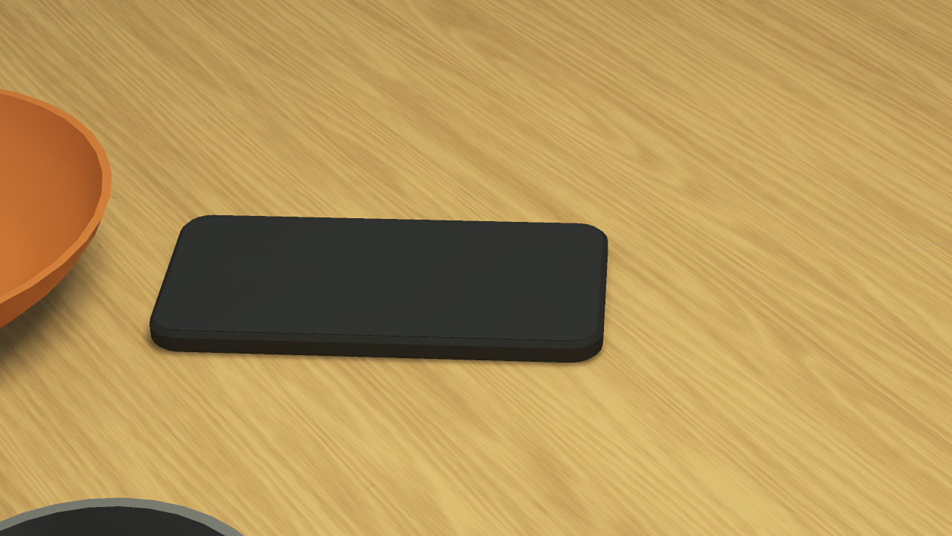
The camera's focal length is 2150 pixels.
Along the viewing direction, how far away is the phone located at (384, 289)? 27.1 inches
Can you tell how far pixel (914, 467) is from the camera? 24.5 inches
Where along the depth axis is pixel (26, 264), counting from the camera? 27.9 inches
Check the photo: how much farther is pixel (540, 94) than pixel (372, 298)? 4.7 inches
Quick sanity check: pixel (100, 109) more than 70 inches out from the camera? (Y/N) N
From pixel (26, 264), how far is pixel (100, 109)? 4.4 inches
